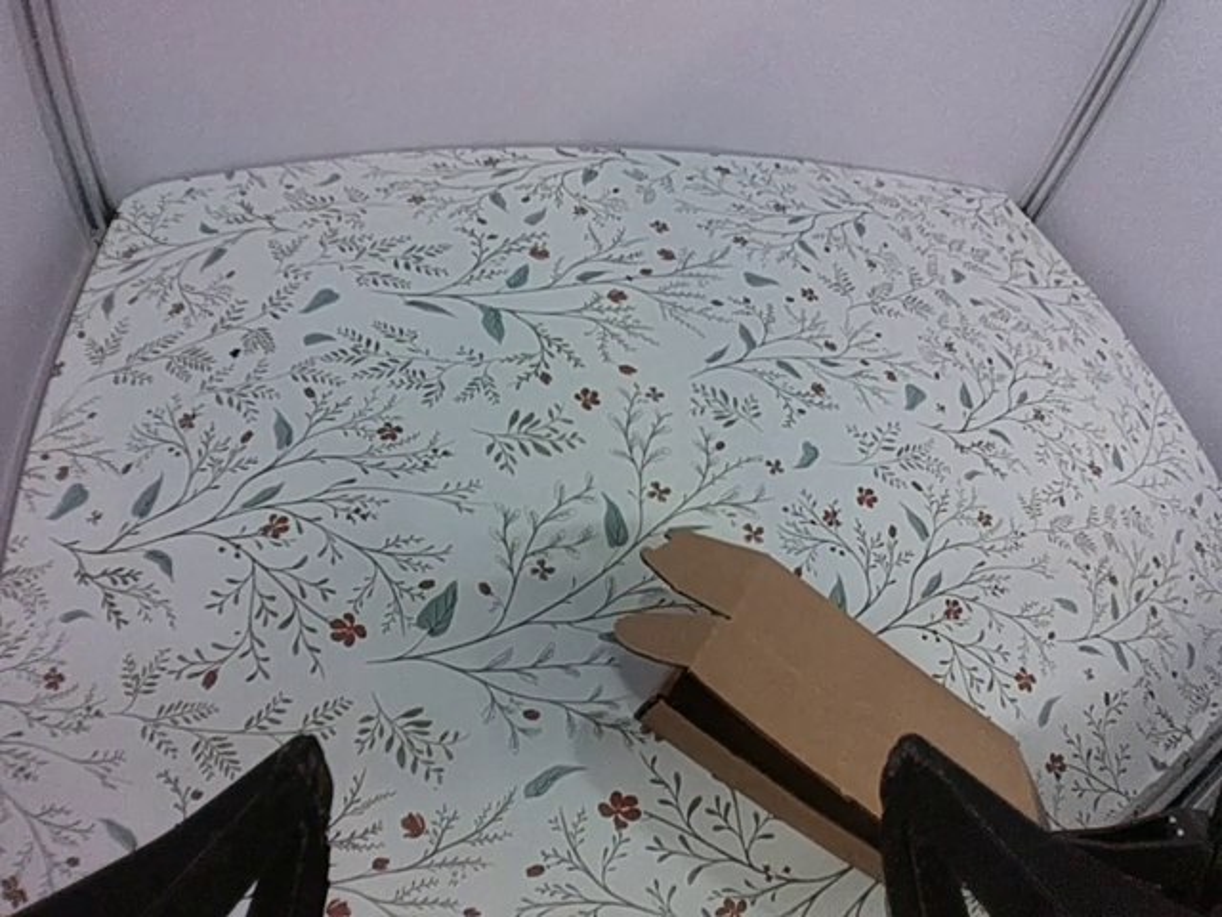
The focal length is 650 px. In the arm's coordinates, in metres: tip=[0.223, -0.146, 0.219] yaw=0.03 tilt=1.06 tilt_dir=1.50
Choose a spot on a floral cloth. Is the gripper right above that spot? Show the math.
Floral cloth: pixel (379, 411)
Going straight down, the gripper lands at: (519, 827)
Error right in the picture ~ -0.104 m
Error up in the picture ~ 0.233 m
Picture right, in the arm's axes = (cos(yaw), sin(yaw)) = (cos(0.03), sin(0.03)) = (1.000, 0.030)
Picture up, in the arm's axes = (-sin(yaw), cos(yaw)) = (-0.030, 1.000)
Move = error right * picture right + error up * picture up = -0.104 * (1.000, 0.030) + 0.233 * (-0.030, 1.000) = (-0.111, 0.230) m
Target = tip + move = (0.223, -0.146) + (-0.111, 0.230) = (0.112, 0.084) m
Distance to move = sqrt((-0.111)**2 + 0.230**2) = 0.255 m
Lined up (within 0.02 m)? 0.255 >= 0.02, so no
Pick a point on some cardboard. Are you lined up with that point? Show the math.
Cardboard: pixel (787, 698)
Going straight down, the gripper lands at: (519, 827)
Error right in the picture ~ 0.083 m
Error up in the picture ~ 0.041 m
Picture right, in the arm's axes = (cos(yaw), sin(yaw)) = (cos(0.03), sin(0.03)) = (1.000, 0.030)
Picture up, in the arm's axes = (-sin(yaw), cos(yaw)) = (-0.030, 1.000)
Move = error right * picture right + error up * picture up = 0.083 * (1.000, 0.030) + 0.041 * (-0.030, 1.000) = (0.082, 0.043) m
Target = tip + move = (0.223, -0.146) + (0.082, 0.043) = (0.305, -0.103) m
Distance to move = sqrt(0.082**2 + 0.043**2) = 0.093 m
Lined up (within 0.02 m)? 0.093 >= 0.02, so no
